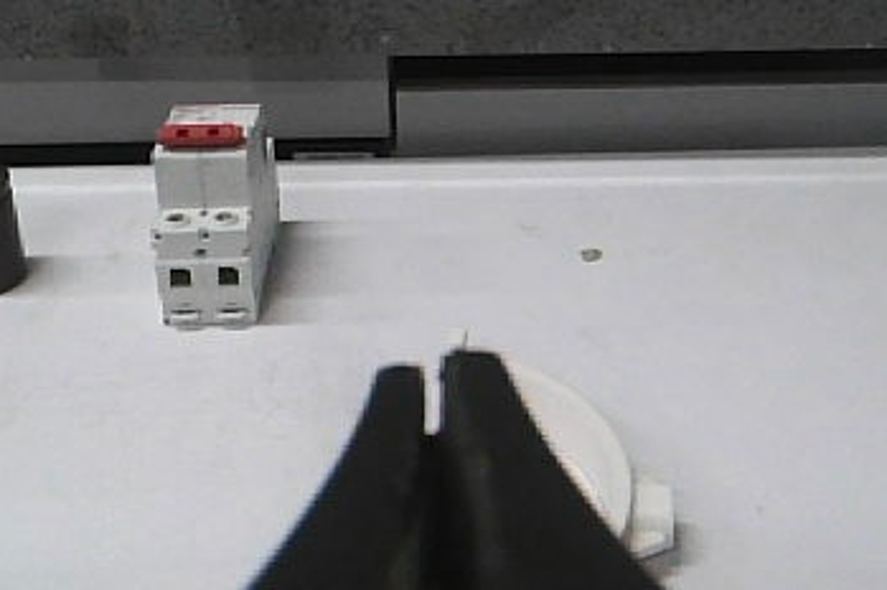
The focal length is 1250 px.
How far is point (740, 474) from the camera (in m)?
0.39
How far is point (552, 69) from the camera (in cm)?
59.5
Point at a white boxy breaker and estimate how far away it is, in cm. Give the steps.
Position in the image: (212, 156)
Opposite edges: (216, 105), (216, 324)
Apparent size = 324 − 105 = 219 px
Real size ≈ 8.3 cm
Depth = focal length × real size / apparent size = 1250 × 8.3 / 219 = 47.4 cm
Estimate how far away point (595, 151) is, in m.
0.60
